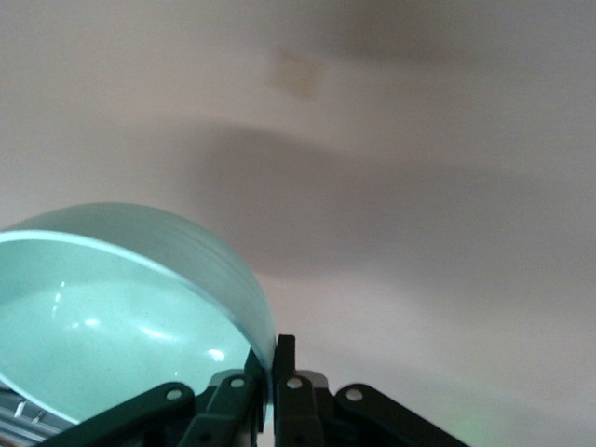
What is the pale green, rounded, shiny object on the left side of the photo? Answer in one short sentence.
It is a bowl.
The green bowl at pixel (113, 308) closer than 4.2 inches to the lens?
nope
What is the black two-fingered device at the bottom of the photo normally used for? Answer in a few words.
Gripping and holding objects
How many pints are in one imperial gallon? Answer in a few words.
Eight pints
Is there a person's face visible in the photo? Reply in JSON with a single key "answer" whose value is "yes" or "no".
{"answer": "no"}
